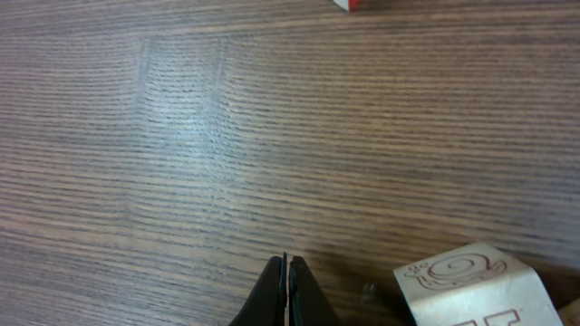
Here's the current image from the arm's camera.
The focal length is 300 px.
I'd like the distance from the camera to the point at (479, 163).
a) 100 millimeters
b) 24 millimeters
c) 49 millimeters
a) 100 millimeters
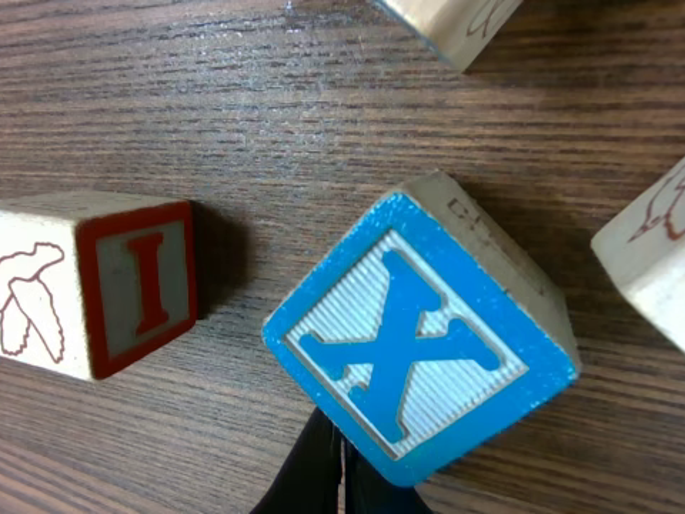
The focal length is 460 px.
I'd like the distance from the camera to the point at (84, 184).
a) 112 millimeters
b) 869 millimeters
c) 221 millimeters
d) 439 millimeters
a) 112 millimeters
